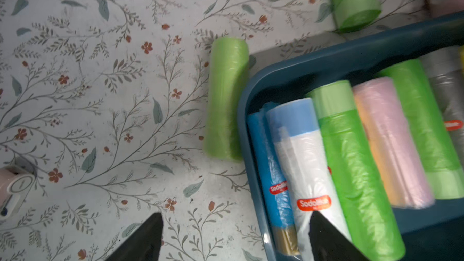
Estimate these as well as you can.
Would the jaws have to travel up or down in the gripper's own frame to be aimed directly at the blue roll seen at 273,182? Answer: Down.
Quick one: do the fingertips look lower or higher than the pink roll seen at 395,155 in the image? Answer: Lower.
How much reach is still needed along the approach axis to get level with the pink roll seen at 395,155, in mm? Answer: 82 millimetres.
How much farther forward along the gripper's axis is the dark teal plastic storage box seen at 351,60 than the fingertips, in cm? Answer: 14.4 centimetres.
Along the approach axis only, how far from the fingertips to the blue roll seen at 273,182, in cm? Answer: 7.3 centimetres.
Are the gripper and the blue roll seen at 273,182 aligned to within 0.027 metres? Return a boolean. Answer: False
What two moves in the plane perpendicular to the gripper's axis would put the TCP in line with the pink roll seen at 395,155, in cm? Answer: Right by 16.5 centimetres, down by 2.1 centimetres.
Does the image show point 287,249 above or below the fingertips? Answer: Below.
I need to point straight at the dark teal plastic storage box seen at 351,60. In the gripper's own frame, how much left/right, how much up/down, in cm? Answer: Right by 13.3 centimetres, up by 5.7 centimetres.
